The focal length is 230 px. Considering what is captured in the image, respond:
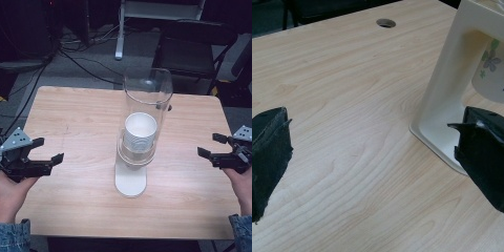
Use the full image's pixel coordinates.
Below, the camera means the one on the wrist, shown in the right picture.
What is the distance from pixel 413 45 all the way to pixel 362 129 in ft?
0.904

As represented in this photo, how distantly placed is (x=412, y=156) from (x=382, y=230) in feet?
0.352

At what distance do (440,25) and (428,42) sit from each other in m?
0.107

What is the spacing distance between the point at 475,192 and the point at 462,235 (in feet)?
0.198

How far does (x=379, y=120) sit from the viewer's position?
13.80 inches

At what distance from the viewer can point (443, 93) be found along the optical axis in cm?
30.7

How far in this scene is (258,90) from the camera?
1.156ft

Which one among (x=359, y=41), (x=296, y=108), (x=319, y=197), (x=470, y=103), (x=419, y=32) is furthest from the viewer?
(x=419, y=32)

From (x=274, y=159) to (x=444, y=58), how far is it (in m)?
0.220

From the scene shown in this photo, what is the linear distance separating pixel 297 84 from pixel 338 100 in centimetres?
7.9

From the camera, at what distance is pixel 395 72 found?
43.6cm

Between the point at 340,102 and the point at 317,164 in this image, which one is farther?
the point at 340,102

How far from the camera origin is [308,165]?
28.1cm

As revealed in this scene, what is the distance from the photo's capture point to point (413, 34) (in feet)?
1.801

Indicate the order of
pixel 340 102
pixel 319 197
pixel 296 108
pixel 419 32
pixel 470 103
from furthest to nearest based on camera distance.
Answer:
1. pixel 419 32
2. pixel 470 103
3. pixel 340 102
4. pixel 296 108
5. pixel 319 197

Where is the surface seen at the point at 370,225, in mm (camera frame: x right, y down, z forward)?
(-9, 108, 247)

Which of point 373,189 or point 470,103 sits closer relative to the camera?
point 373,189

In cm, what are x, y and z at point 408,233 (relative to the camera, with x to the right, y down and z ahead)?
(3.3, 11.6, 24.9)

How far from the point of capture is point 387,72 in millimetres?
433

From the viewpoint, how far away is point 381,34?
0.529 m

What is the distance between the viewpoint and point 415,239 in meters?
0.246

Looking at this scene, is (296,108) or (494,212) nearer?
(494,212)

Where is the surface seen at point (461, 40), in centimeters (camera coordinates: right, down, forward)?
(8.3, -8.6, 23.6)
